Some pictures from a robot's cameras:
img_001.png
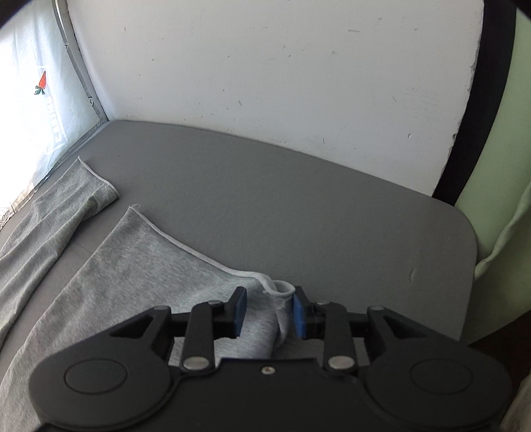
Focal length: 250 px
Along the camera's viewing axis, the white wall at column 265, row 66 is 223 millimetres out.
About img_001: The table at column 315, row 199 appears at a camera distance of 246 millimetres.
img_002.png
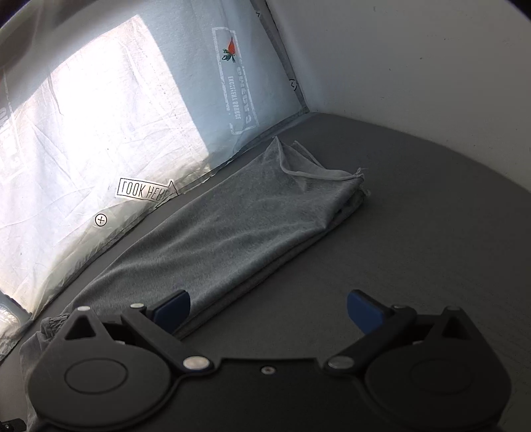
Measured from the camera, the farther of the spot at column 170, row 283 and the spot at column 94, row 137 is the spot at column 94, row 137.
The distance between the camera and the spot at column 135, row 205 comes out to 451 millimetres.
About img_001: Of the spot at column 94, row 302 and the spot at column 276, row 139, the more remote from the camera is the spot at column 276, row 139.
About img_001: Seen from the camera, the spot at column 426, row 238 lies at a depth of 205 millimetres.
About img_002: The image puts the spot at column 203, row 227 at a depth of 341 millimetres.
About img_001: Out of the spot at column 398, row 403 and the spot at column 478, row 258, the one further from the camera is the spot at column 478, row 258.
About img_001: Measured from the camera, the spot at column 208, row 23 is 202 millimetres away.
